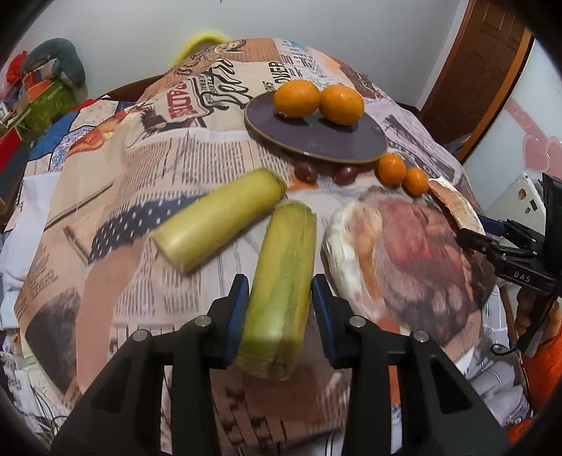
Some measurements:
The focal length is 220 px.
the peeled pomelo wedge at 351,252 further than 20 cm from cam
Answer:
No
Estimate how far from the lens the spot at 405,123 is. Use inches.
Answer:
14.1 in
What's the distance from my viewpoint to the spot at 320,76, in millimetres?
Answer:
450 mm
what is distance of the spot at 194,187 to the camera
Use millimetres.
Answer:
177 mm
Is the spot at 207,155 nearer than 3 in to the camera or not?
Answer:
No
